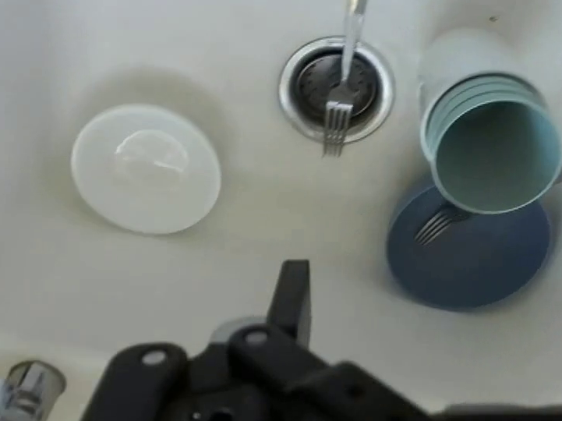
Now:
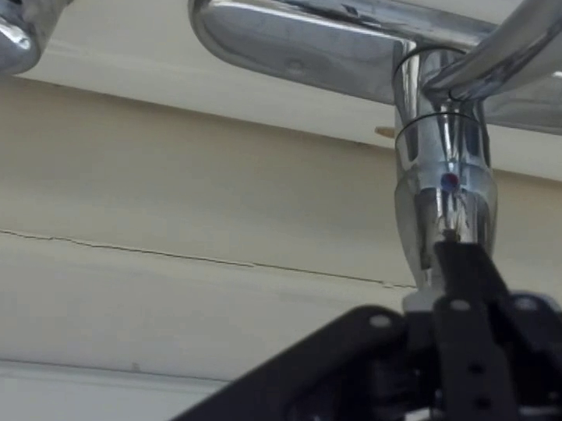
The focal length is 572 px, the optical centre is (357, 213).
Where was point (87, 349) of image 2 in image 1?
out of view
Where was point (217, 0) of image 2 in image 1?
hidden
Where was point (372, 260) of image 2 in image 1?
out of view
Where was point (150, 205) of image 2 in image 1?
out of view
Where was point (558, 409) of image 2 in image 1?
on the gripper
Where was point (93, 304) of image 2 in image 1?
out of view
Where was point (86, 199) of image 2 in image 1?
out of view
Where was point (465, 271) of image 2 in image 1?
on the gripper
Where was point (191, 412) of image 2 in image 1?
on the gripper
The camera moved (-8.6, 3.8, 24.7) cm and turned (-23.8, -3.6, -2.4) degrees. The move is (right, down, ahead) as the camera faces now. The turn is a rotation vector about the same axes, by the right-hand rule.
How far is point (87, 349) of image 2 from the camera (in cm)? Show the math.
Same point in image 1: out of view, so can't triangulate
Depth ≈ 32.0 cm
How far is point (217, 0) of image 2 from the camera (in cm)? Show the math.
Same point in image 1: hidden, so can't triangulate
Depth ≈ 27.6 cm
